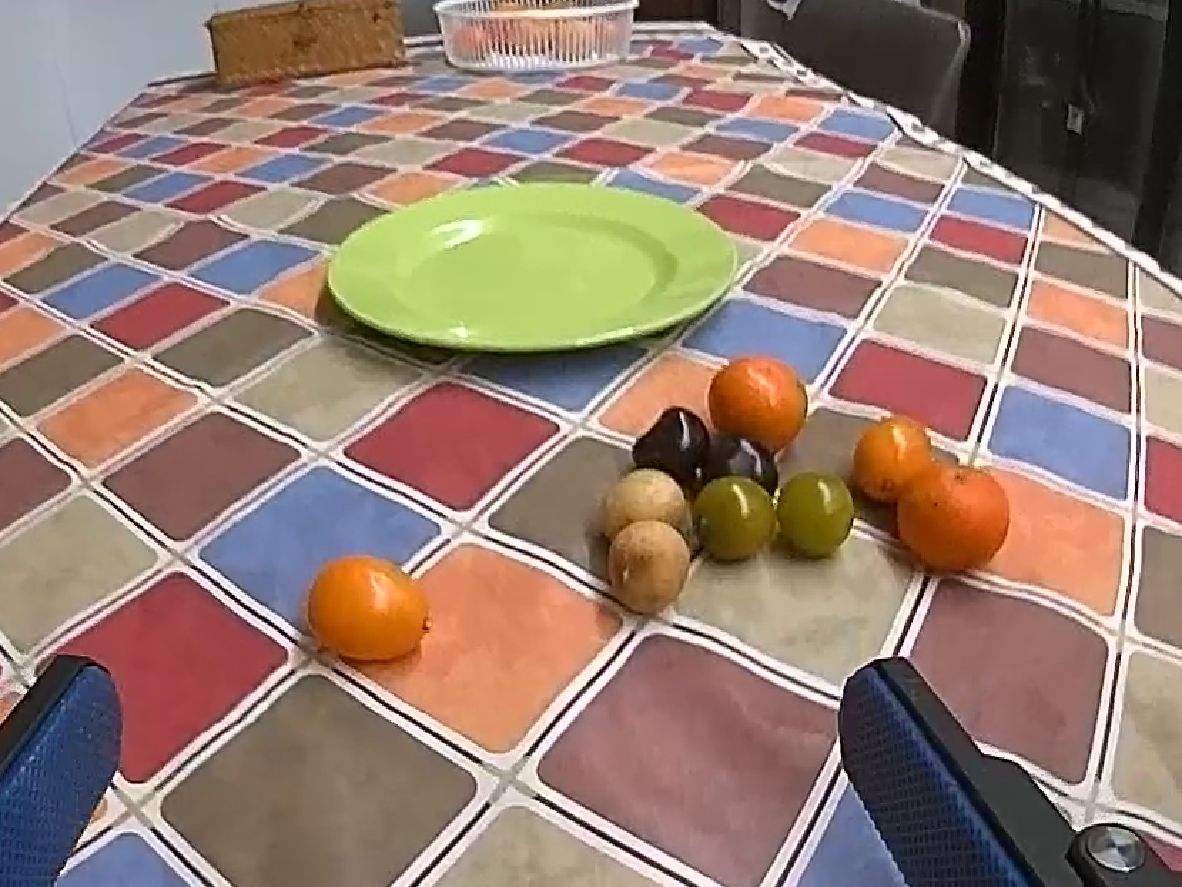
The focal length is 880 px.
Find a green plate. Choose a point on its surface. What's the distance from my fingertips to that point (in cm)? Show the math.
Where the fingertips would meet: at (480, 643), depth ≈ 13.1 cm
Green plate: at (486, 265), depth ≈ 49.6 cm
Forward = object depth - fingertip depth = 49.6 - 13.1 = 36.5 cm
Right of the fingertips ≈ 0.3 cm
Down from the fingertips ≈ -12.0 cm
Distance = sqrt(forward^2 + right^2 + down^2) = sqrt(36.5^2 + 0.3^2 + (-12.0)^2) = 38.4 cm
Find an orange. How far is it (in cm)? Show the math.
Pixel: (367, 613)
Edges: (309, 590), (426, 629)
Size in the image = sqrt((426 - 309)^2 + (629 - 590)^2) = 123 px
Physical size ≈ 3.7 cm
Distance from the camera = focal length * physical size / size in the image = 880 * 3.7 / 123 = 26.5 cm
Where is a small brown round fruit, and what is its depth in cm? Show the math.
Pixel: (645, 555)
Edges: (648, 521), (648, 613)
Size in the image = 613 - 521 = 92 px
Physical size ≈ 2.9 cm
Distance from the camera = focal length * physical size / size in the image = 880 * 2.9 / 92 = 27.7 cm
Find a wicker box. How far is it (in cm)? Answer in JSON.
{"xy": [328, 34], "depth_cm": 105.8}
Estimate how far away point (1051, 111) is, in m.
1.598
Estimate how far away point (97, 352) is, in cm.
45.6
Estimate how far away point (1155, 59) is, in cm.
120.6
